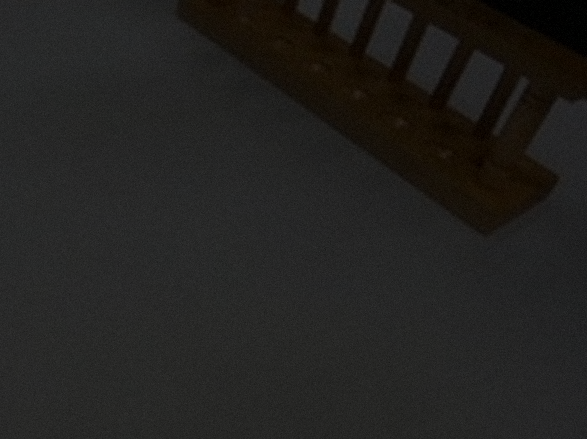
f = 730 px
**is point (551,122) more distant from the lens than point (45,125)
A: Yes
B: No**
A

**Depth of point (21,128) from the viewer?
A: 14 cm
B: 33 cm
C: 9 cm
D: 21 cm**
B

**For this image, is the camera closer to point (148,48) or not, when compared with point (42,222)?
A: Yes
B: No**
B

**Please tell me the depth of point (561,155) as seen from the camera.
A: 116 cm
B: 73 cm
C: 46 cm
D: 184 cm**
C

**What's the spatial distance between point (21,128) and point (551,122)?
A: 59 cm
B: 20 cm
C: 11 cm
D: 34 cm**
D

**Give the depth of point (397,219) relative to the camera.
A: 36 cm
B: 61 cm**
A

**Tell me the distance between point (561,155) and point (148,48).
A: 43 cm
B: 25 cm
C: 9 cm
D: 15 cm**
B

